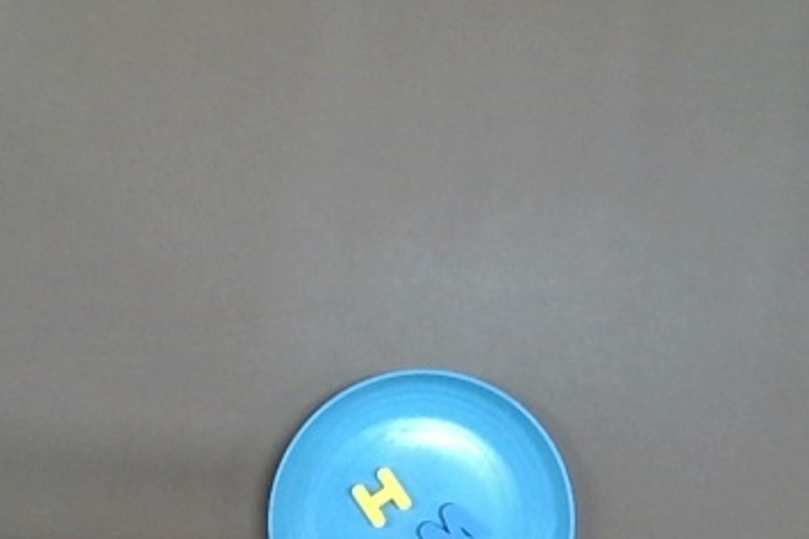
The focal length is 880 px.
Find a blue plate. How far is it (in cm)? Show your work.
Pixel: (419, 528)
Opposite edges: (269, 521), (573, 521)
Size in pixels = 573 - 269 = 304 px
True size ~ 19.7 cm
Distance from the camera = focal length * true size / size in pixels = 880 * 19.7 / 304 = 57.0 cm
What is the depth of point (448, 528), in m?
0.582
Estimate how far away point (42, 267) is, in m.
0.586
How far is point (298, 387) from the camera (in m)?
0.588
